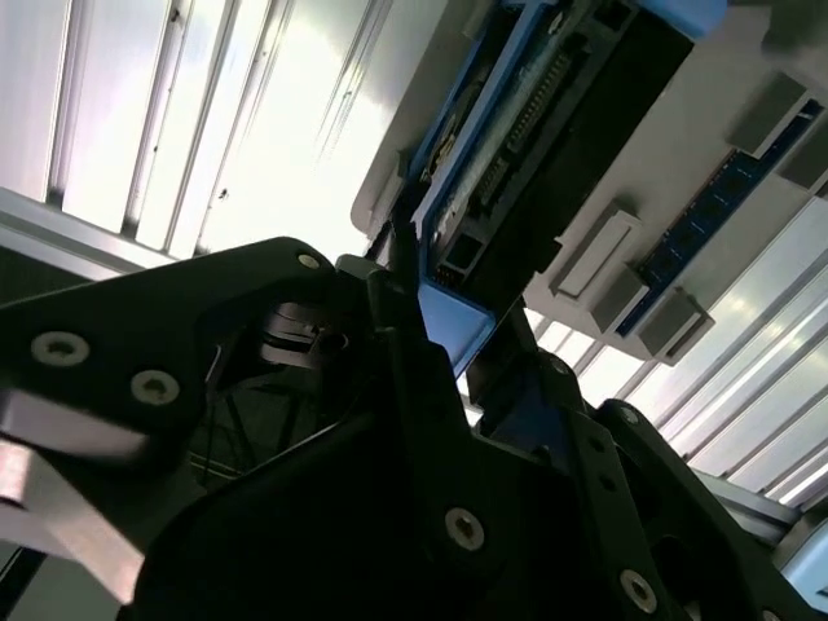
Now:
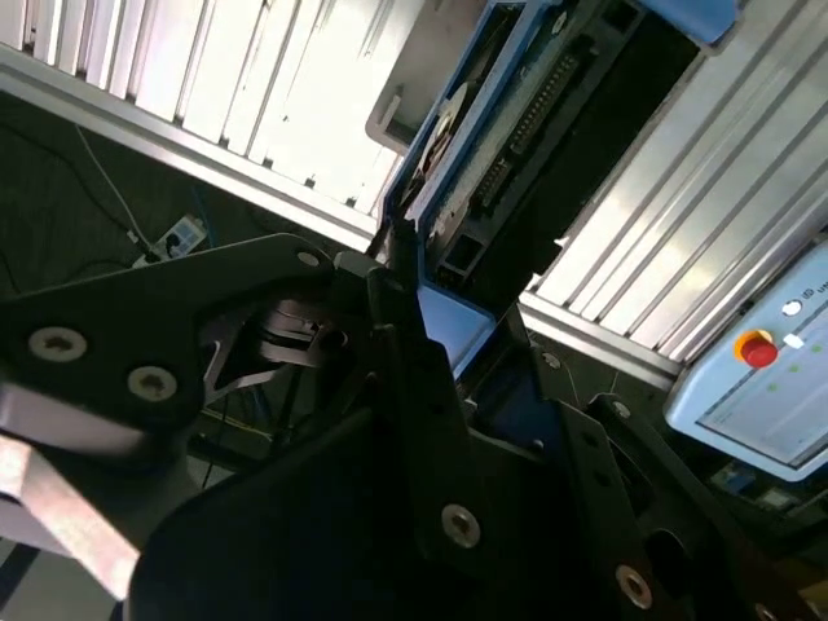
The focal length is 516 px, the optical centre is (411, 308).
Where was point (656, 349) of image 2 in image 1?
[762, 492]
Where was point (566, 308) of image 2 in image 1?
hidden
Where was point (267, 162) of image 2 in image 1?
hidden
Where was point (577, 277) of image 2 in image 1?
[660, 407]
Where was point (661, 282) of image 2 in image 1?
[782, 413]
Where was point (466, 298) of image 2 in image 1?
moved
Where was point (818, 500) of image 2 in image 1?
out of view
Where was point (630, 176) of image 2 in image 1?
[755, 274]
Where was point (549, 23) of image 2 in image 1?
on the gripper
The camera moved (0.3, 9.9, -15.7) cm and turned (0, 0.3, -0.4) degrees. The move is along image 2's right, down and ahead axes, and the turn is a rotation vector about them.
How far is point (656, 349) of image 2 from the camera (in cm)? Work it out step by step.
Match in image 1: (762, 492)
Lens distortion: small
With the camera's turn undone = (762, 492) rotated by (0, -0.3, 0.4) degrees = (757, 494)
Parallax in y = 494 − 349 = 145 px
Pixels from centre = 494 − 308 = 186 px
Depth = (focal length × move down − pixels from centre × move ahead) ÷ parallax = (516 × 9.9 − 186 × (-15.7)) ÷ 145 = (5108.4 − (-2920.2)) ÷ 145 = 8028.6 ÷ 145 = 55.4 cm
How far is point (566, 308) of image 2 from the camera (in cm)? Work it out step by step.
Match in image 1: hidden, so can't triangulate
Depth by eye ≈ 52.4 cm
